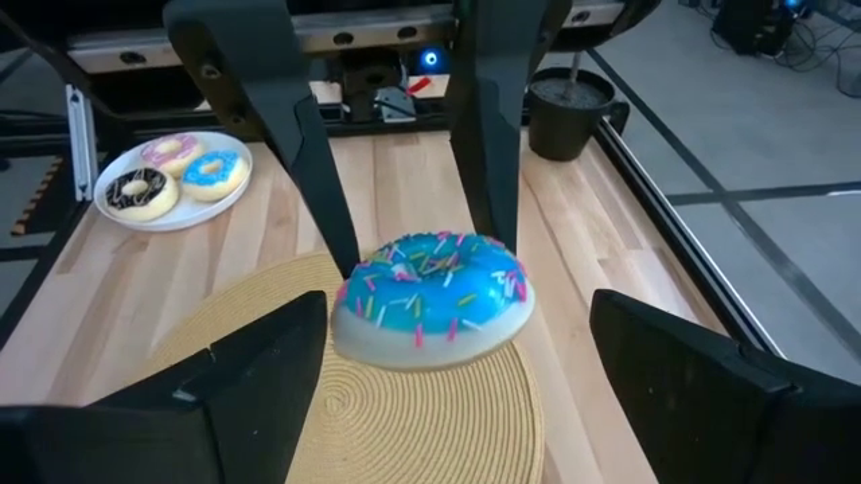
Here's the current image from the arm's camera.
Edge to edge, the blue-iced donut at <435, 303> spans 0.043m.
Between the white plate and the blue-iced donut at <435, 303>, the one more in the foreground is the blue-iced donut.
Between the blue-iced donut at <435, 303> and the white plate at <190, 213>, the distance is 0.547m.
